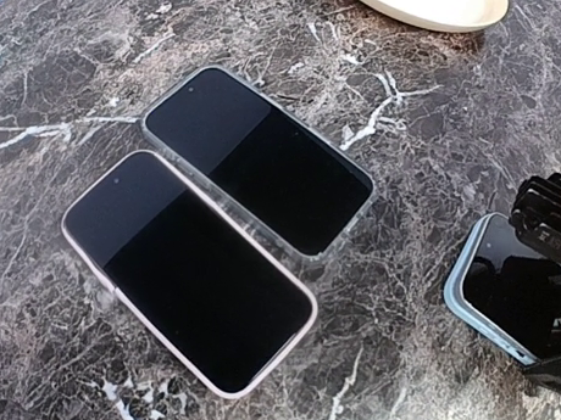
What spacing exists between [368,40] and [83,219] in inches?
10.26

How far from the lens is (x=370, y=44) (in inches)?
12.88

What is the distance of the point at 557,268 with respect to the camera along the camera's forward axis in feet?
0.778

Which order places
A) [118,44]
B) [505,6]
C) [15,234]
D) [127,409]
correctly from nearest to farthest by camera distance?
[127,409]
[15,234]
[118,44]
[505,6]

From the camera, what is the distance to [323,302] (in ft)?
0.770

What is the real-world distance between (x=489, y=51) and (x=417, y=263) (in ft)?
0.778

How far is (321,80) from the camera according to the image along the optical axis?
0.303 meters

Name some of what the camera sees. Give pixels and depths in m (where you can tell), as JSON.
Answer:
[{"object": "clear-cased phone", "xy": [260, 160]}, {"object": "pink-cased phone", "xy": [187, 270], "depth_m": 0.223}]

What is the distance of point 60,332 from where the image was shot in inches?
8.30

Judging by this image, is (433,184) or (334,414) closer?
(334,414)

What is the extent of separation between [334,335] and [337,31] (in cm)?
24.4

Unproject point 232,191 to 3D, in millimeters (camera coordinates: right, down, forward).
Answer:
(-29, -11, 248)

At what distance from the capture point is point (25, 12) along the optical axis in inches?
12.54

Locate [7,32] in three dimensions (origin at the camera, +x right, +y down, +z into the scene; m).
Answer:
(-0.248, -0.170, 0.307)

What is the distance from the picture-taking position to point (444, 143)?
0.292m

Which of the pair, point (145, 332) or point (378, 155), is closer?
point (145, 332)

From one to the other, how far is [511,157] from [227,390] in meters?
0.266

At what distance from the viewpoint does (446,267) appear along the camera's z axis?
0.251 m
